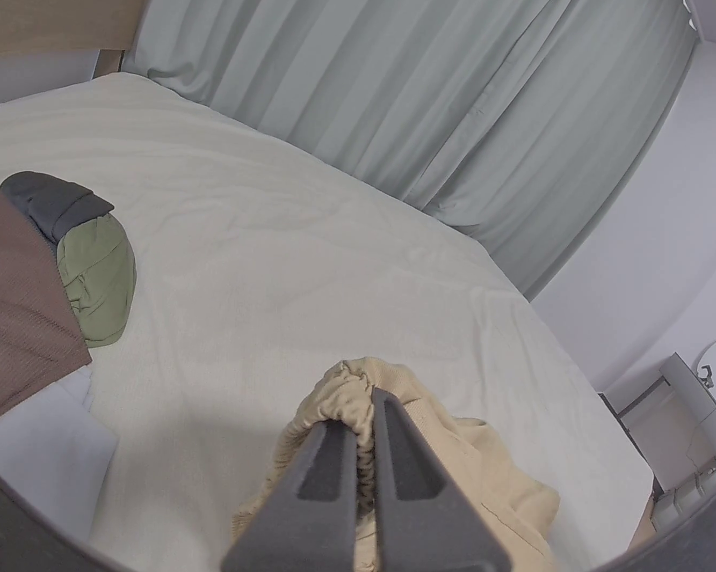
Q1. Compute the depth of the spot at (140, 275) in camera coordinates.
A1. About 11.1 inches.

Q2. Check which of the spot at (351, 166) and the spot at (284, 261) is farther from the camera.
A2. The spot at (351, 166).

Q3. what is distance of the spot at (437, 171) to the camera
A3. About 48.3 inches.

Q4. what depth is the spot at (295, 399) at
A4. About 11.6 inches.

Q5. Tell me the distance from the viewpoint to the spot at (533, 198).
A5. About 55.6 inches.

